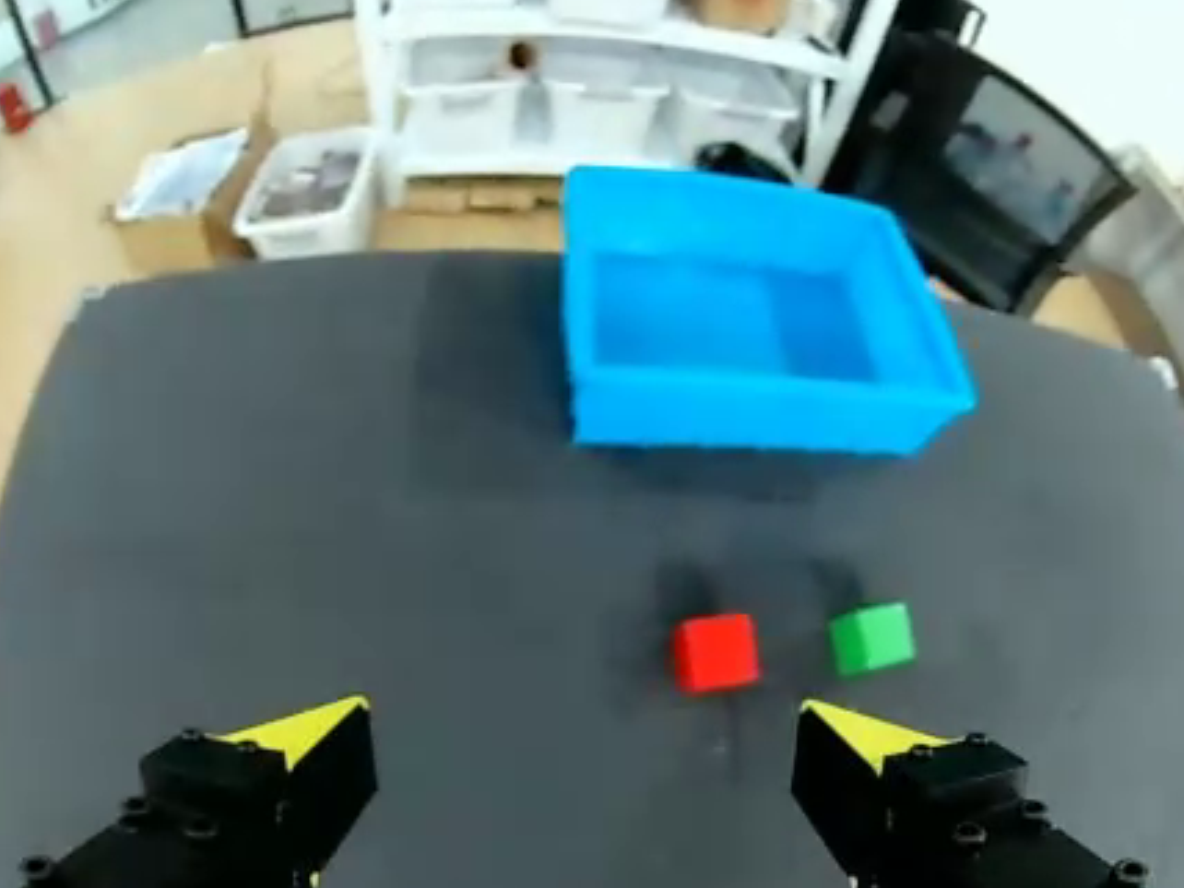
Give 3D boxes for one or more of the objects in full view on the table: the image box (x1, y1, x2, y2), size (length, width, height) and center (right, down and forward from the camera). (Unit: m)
1. red cube: [675, 614, 758, 694]; [0.033, 0.032, 0.028]; [0.055, 0.098, 0.254] m
2. green cube: [830, 603, 916, 678]; [0.034, 0.032, 0.029]; [0.144, 0.099, 0.265] m
3. blue plastic bin: [564, 169, 977, 456]; [0.231, 0.176, 0.070]; [0.099, -0.084, 0.337] m

